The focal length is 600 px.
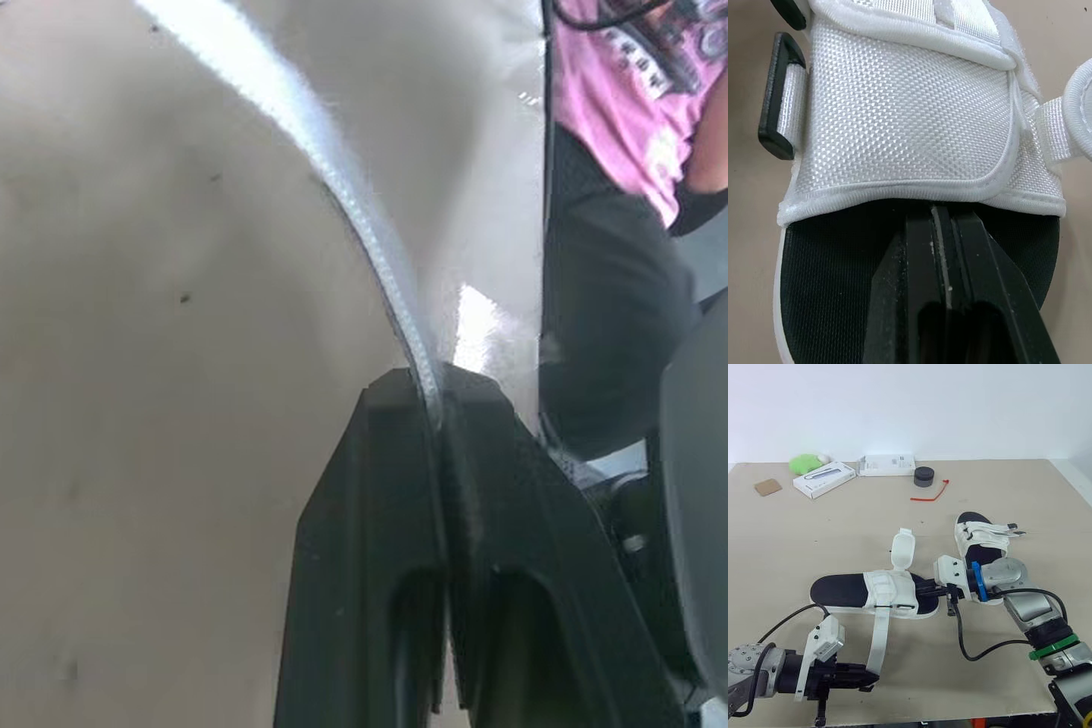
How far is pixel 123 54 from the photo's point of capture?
0.152 metres

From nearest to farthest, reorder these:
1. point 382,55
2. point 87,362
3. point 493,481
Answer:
point 493,481 < point 87,362 < point 382,55

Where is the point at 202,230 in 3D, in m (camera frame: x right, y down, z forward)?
(-0.036, -0.031, 0.136)

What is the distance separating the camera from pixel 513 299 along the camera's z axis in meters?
0.192

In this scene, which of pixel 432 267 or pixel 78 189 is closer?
pixel 78 189

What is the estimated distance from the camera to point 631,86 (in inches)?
31.20

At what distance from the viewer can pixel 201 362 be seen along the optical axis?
118 mm

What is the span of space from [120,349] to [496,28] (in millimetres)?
288

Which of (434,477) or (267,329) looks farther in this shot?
(267,329)

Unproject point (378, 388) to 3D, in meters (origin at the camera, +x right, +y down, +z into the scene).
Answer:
(0.002, 0.003, 0.082)

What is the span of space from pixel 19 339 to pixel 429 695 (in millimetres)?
86

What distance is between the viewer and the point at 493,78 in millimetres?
274

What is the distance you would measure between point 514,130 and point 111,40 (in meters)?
0.169

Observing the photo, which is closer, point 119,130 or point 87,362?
point 87,362

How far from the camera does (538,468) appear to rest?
6.9cm

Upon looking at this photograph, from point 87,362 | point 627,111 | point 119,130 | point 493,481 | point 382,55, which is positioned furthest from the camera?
point 627,111

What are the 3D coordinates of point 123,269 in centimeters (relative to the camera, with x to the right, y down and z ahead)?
(-4.8, -1.9, 12.0)

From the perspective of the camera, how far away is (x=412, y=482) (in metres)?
0.067

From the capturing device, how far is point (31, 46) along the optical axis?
13.7cm

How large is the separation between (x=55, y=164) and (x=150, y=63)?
0.161ft

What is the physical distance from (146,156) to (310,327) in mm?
55

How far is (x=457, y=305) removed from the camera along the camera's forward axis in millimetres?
175

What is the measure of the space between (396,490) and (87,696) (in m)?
0.055
